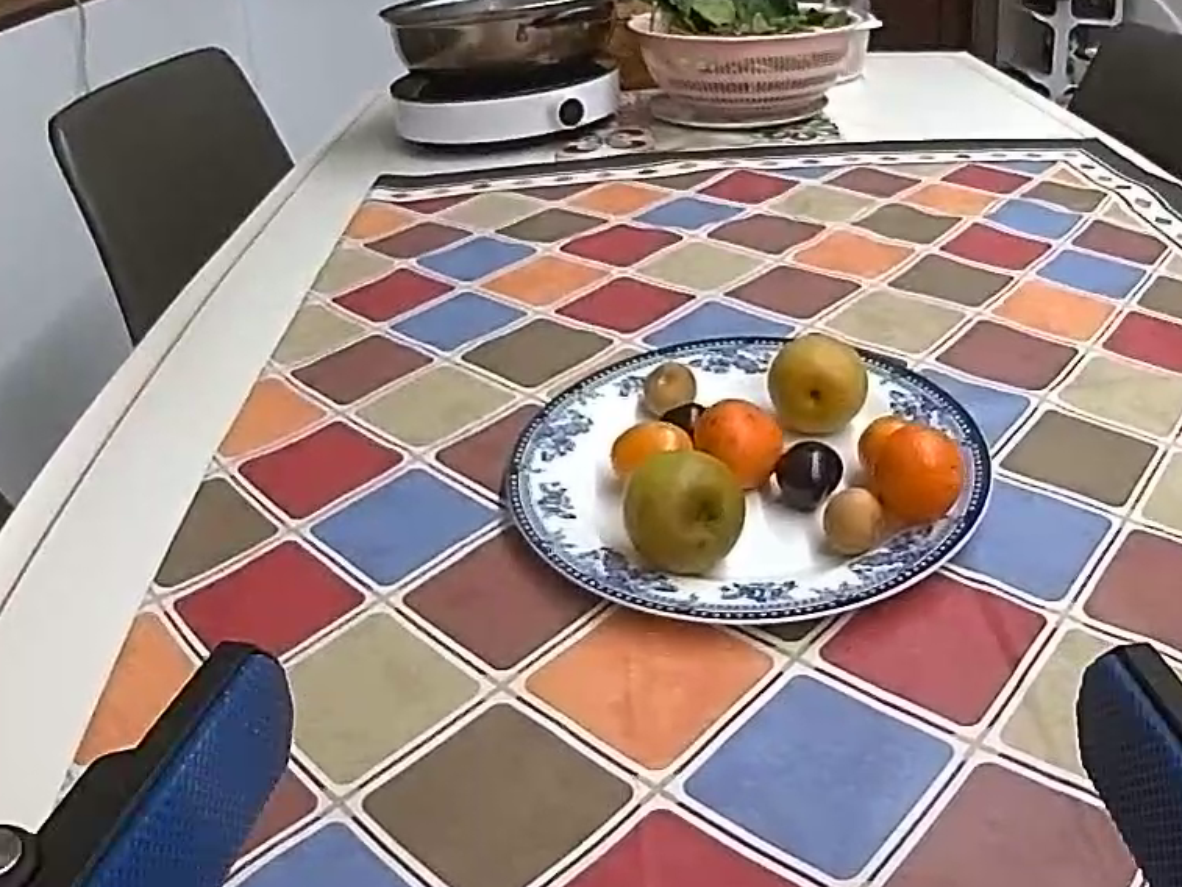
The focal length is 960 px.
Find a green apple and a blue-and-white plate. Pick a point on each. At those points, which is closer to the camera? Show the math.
Green apple: at (681, 498), depth ≈ 36.5 cm
Blue-and-white plate: at (559, 491), depth ≈ 42.6 cm
Compare the depths: 36.5 < 42.6
Closer: green apple
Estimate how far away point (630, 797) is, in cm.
29.2
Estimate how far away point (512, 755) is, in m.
0.31
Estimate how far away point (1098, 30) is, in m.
2.10
